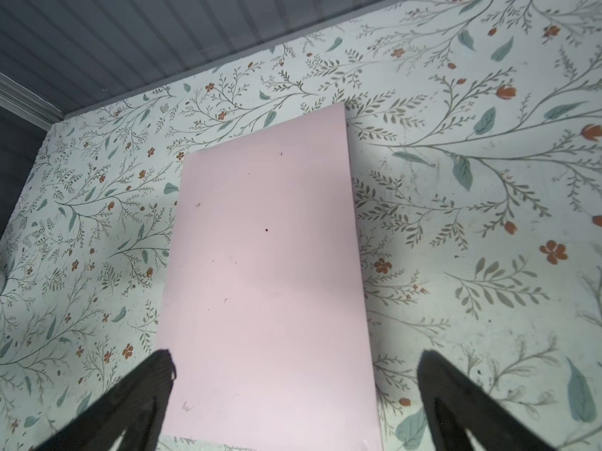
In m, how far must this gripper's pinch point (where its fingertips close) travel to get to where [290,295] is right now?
0.13

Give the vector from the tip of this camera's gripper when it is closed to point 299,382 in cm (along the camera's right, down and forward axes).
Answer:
(0.1, 6.7, 10.5)

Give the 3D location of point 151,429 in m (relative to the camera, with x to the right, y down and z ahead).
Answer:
(-0.048, 0.061, 0.081)

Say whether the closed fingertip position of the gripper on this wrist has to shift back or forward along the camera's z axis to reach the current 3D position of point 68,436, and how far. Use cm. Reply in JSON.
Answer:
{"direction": "back", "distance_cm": 3.8}

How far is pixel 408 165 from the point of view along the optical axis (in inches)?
10.35

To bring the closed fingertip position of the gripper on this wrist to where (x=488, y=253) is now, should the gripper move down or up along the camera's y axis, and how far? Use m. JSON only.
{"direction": "up", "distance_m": 0.027}

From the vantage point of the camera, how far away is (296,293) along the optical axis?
22.3 centimetres

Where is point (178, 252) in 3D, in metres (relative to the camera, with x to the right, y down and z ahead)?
(-0.145, 0.030, 0.299)

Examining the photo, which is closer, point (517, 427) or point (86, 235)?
point (517, 427)

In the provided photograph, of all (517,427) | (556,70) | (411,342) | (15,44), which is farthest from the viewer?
(15,44)

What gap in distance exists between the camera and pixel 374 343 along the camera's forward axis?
0.740ft

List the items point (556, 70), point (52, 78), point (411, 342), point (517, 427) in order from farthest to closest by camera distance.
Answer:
point (52, 78) → point (556, 70) → point (411, 342) → point (517, 427)

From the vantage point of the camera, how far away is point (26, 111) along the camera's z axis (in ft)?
1.95

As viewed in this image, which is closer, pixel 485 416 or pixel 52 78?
pixel 485 416

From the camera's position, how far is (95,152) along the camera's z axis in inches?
19.45

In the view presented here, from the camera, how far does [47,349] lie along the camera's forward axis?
0.37 m

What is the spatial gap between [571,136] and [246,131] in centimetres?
34.6

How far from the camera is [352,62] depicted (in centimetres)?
33.1

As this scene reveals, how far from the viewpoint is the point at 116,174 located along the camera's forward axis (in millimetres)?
445

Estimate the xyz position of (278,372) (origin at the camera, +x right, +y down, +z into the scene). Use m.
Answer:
(-0.019, 0.113, 0.209)

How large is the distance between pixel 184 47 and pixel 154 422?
0.56 metres

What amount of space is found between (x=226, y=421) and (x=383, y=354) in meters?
0.14

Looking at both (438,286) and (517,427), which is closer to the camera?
(517,427)

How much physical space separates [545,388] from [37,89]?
973 mm

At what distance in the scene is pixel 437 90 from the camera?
0.907ft

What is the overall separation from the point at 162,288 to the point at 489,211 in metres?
0.37

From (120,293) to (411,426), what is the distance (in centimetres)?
37.3
